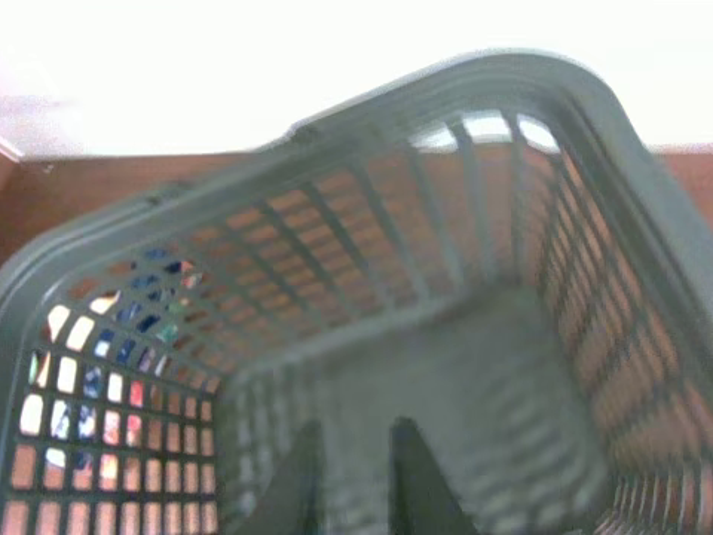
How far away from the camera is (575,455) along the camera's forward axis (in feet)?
1.288

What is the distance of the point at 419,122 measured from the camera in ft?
1.047

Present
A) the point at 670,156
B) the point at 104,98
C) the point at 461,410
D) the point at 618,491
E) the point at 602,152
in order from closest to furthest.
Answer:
the point at 602,152
the point at 618,491
the point at 461,410
the point at 670,156
the point at 104,98

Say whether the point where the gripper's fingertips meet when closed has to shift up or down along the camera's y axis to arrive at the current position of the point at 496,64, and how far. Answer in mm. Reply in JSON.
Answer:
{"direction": "up", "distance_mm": 156}

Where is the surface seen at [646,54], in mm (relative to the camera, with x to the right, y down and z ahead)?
(264, -194, 429)

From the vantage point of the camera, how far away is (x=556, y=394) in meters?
0.418

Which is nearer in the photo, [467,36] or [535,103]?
[535,103]

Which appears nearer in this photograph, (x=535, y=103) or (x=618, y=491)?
(x=535, y=103)

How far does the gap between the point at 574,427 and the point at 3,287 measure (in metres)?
0.456

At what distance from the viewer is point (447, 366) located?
0.464 m

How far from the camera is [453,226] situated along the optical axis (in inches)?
16.46

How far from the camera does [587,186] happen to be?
25.5cm

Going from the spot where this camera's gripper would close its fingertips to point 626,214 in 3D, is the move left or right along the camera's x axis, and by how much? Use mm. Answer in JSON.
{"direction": "right", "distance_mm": 128}

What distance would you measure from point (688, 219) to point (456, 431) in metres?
0.291

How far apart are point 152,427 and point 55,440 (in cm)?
10.6

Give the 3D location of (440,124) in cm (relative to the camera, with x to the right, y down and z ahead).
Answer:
(5.6, -9.5, 31.8)

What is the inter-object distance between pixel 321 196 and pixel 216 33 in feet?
1.022

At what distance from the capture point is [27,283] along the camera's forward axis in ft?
1.150

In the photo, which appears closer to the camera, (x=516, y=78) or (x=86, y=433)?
(x=516, y=78)

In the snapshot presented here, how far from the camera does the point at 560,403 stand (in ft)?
1.355

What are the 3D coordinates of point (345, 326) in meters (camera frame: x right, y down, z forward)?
(-0.011, 0.062, 0.510)

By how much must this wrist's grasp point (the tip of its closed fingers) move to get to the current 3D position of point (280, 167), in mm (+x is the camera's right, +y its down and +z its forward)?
(-52, -102, 229)

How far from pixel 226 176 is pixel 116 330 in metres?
0.182

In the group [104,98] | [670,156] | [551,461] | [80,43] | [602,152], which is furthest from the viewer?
[104,98]

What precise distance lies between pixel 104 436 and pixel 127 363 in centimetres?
6.4

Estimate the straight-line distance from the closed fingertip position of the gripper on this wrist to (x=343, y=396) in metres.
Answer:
0.405

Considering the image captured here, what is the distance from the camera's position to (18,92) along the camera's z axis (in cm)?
76.5
